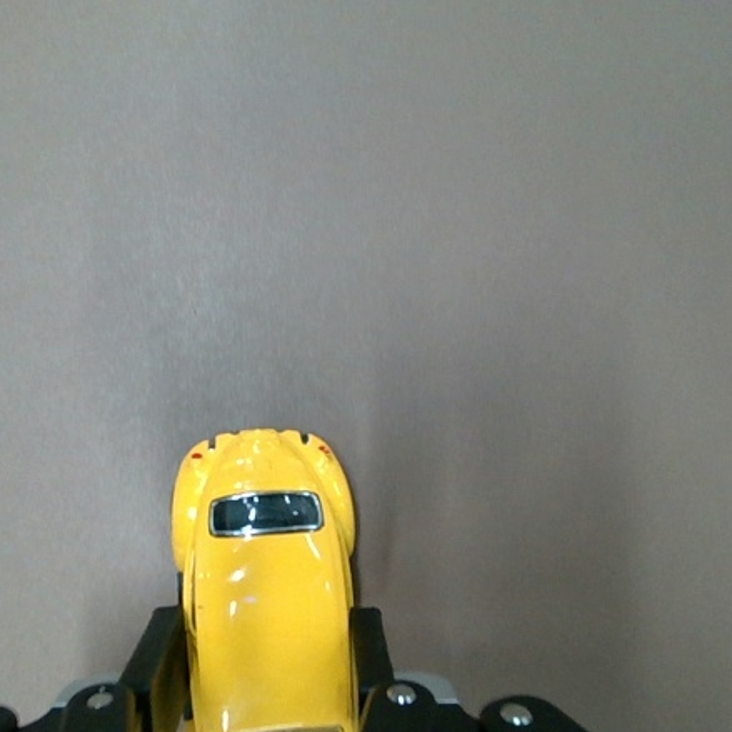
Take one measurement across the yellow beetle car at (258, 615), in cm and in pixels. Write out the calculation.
Actual size ≈ 3.7 cm
Edges: (186, 616), (348, 614)
Size in pixels = √((348 − 186)² + (616 − 614)²) = 162 px
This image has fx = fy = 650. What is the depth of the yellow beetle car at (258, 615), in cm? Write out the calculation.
Distance from the camera = focal length × actual size ÷ size in pixels = 650 × 3.7 ÷ 162 = 14.8 cm
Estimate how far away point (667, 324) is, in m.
0.184
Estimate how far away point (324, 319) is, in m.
0.184
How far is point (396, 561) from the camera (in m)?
0.179
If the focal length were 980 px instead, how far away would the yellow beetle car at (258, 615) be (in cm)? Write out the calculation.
Distance from the camera = focal length × actual size ÷ size in pixels = 980 × 3.7 ÷ 162 = 22.4 cm
